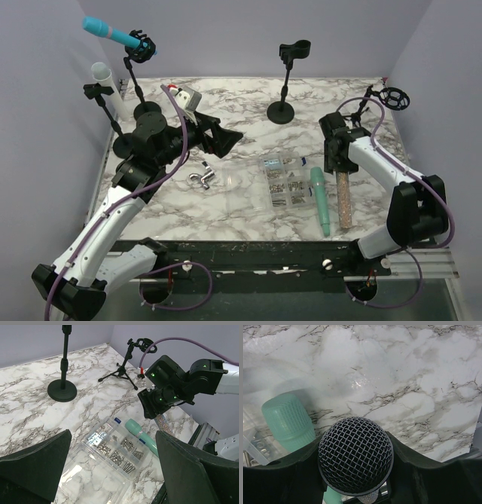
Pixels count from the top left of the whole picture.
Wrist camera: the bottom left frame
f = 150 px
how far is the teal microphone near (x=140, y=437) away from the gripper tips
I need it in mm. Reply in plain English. The teal microphone near (x=140, y=437) sits 413 mm from the gripper's fingertips.
